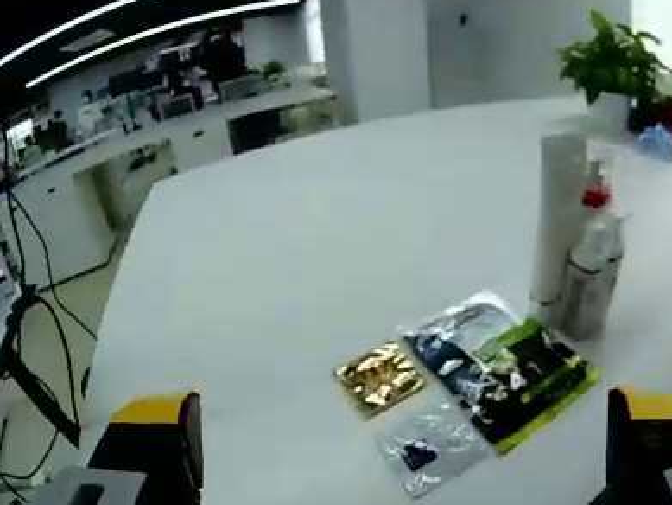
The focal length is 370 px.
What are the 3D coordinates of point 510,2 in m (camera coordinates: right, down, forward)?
(1.277, -1.952, 2.120)

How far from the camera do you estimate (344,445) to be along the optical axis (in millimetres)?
255

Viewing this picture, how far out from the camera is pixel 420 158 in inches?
31.55

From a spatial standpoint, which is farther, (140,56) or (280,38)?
(280,38)

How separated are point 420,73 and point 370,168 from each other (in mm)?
2405

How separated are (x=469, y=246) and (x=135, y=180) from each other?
387.5 centimetres

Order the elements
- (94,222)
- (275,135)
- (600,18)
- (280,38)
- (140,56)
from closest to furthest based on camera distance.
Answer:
1. (600,18)
2. (94,222)
3. (275,135)
4. (140,56)
5. (280,38)

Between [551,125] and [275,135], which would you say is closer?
[551,125]

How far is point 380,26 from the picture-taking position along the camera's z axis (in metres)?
2.398

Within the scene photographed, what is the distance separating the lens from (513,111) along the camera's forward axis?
3.836 ft

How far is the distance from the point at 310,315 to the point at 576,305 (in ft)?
0.885

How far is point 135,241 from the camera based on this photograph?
0.675 metres

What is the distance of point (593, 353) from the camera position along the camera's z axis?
26.4 centimetres

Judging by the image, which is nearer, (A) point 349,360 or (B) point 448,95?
(A) point 349,360

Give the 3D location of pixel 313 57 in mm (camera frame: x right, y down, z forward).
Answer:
(-401, -2749, 4717)

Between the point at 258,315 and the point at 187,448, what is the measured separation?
0.334 m

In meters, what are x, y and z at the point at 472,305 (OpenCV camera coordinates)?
(0.141, 0.056, 0.360)

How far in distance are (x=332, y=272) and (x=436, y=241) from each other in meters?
0.146

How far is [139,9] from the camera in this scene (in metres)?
3.711

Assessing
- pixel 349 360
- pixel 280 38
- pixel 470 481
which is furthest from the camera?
pixel 280 38

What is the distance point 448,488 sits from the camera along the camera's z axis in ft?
0.674

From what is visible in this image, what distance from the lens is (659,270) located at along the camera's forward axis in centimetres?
32.1

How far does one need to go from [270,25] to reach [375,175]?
5.020 m
